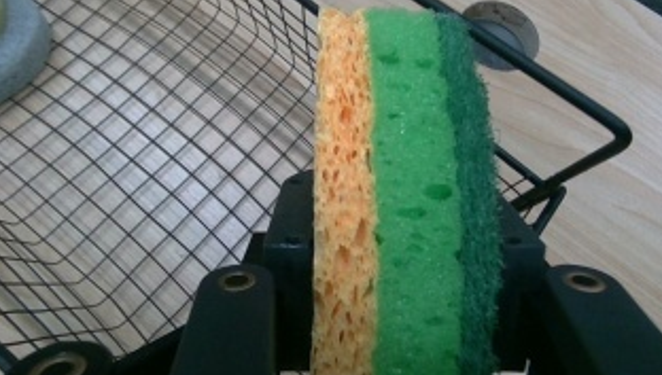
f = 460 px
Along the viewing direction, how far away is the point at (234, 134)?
That's 231 millimeters.
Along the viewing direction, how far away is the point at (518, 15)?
That's 274 millimeters.
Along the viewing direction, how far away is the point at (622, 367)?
That's 54 millimeters.
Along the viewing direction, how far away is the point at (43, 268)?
That's 204 millimeters.
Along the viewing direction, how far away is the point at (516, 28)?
That's 279 millimeters.
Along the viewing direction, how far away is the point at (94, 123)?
That's 227 millimeters.
